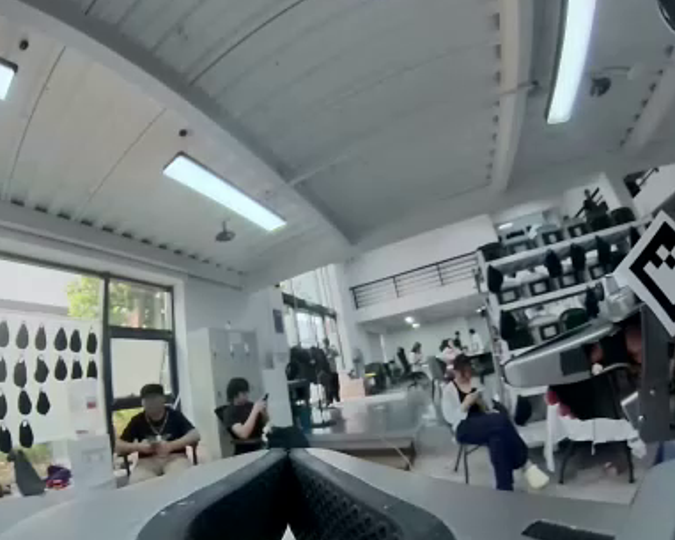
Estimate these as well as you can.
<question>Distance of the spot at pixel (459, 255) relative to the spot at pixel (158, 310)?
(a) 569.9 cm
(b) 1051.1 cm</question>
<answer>(a) 569.9 cm</answer>
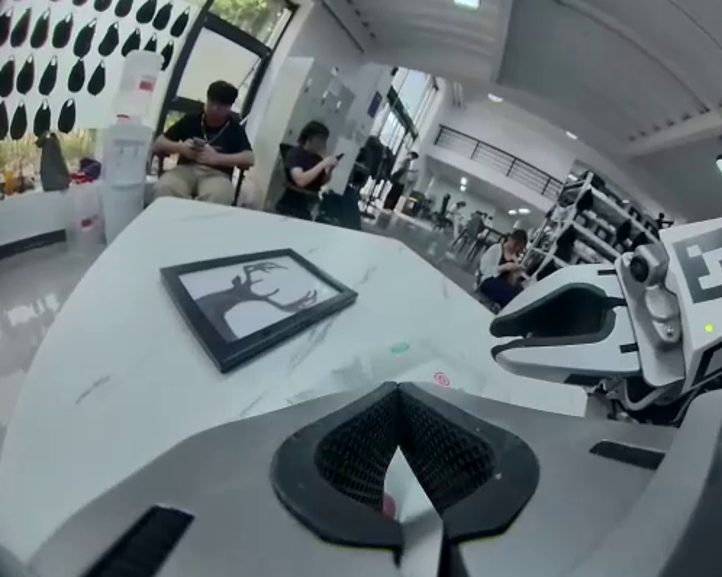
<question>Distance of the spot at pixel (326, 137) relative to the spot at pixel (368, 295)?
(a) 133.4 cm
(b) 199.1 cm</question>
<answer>(b) 199.1 cm</answer>
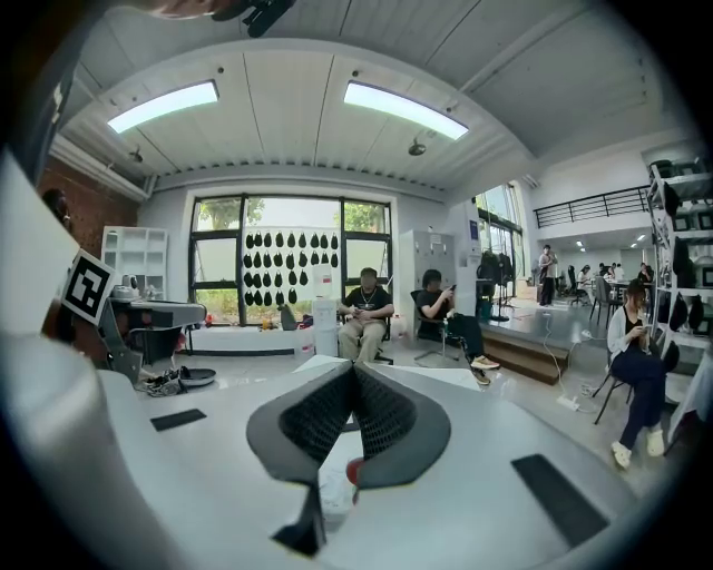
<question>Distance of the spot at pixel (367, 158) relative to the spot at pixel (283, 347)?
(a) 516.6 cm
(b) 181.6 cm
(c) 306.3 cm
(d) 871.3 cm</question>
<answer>(c) 306.3 cm</answer>
